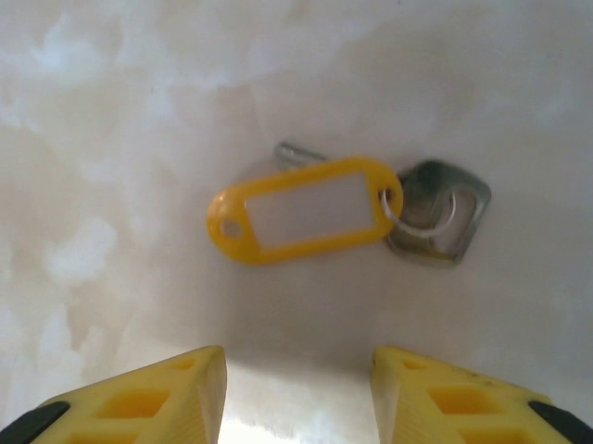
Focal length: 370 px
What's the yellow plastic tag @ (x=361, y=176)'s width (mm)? 21
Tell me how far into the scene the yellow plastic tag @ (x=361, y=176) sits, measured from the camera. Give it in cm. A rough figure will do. 8
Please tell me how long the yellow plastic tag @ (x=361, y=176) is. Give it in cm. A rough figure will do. 5
